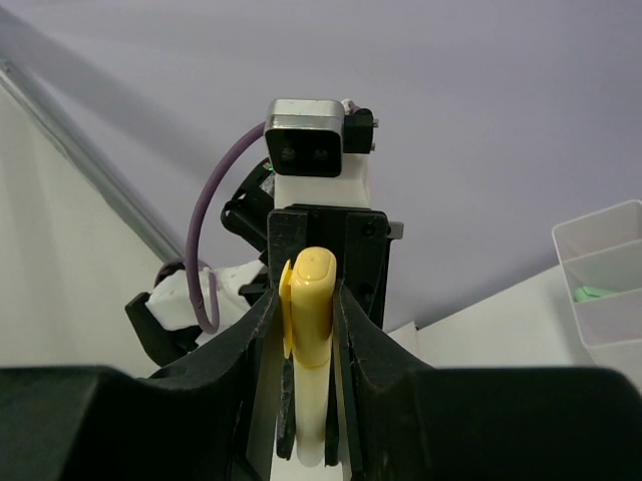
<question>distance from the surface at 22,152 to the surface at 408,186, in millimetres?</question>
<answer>Around 670 mm</answer>
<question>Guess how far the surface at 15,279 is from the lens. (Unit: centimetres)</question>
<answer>Around 82.8 cm</answer>
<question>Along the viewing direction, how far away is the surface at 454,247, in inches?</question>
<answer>Around 27.0 in</answer>
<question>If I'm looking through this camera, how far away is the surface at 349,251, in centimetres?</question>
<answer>Around 21.0 cm</answer>
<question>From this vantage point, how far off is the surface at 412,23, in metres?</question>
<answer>Around 0.540 m</answer>
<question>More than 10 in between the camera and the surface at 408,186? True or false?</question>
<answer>True</answer>
